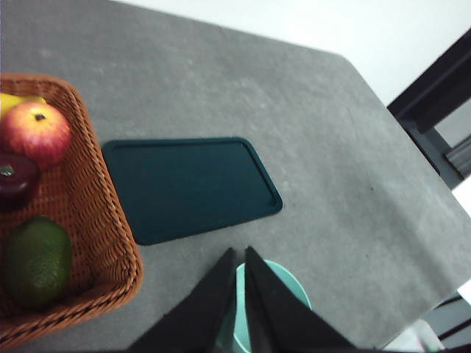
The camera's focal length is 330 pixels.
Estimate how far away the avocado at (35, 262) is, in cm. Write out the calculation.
Actual size ≈ 8.4 cm
Edges: (30, 309), (41, 215)
Apparent size = √((41 − 30)² + (309 − 215)²) = 95 px
Depth = focal length × actual size ÷ apparent size = 330 × 8.4 ÷ 95 = 29.2 cm
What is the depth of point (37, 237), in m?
0.30
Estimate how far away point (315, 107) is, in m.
0.83
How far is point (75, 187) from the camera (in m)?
0.38
